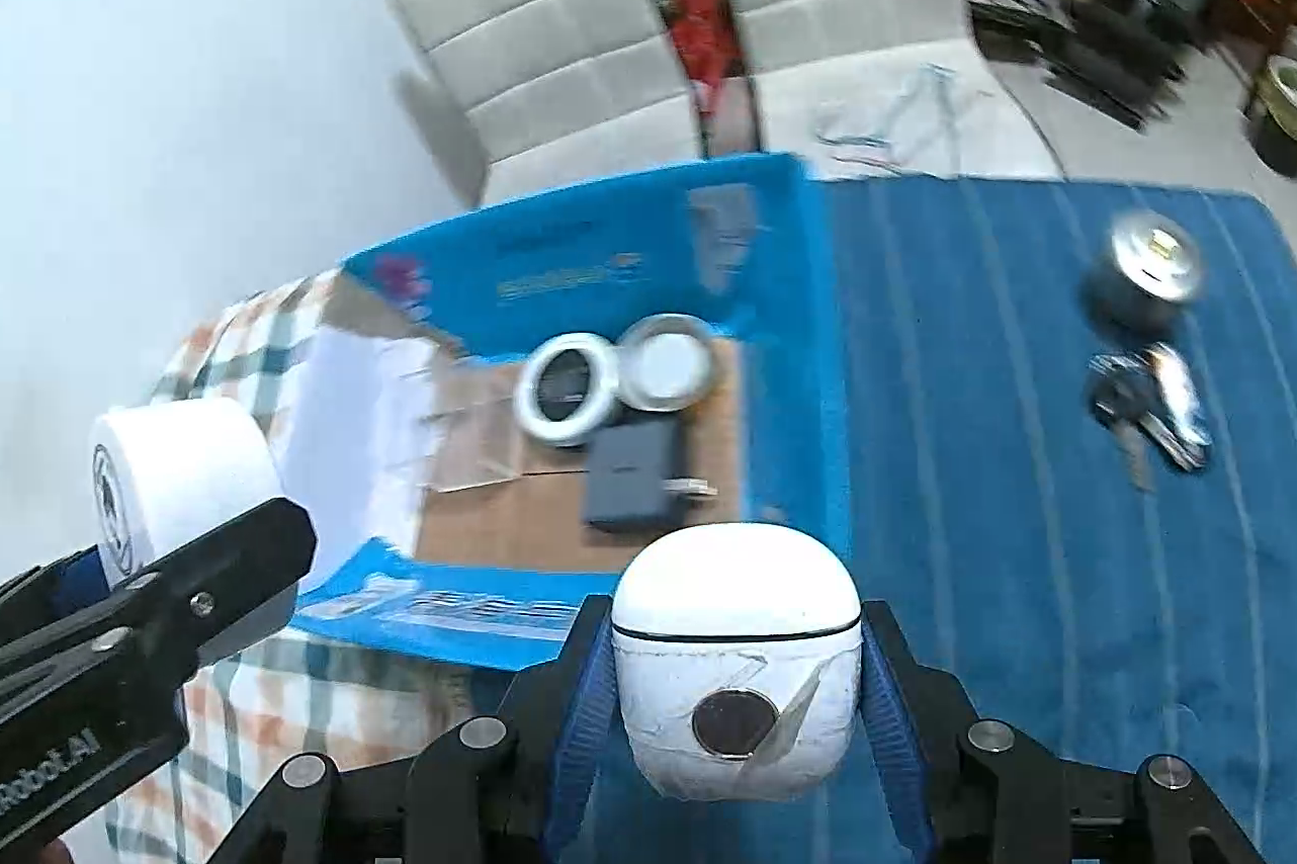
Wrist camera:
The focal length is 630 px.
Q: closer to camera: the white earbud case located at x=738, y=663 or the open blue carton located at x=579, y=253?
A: white earbud case
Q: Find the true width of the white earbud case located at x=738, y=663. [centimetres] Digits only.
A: 4.2
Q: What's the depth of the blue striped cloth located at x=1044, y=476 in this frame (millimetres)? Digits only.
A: 319
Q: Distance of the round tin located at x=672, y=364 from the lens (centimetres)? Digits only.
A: 36.0
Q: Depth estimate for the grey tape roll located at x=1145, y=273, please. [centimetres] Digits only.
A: 29.7
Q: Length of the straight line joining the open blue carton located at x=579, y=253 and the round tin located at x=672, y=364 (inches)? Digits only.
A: 3.5
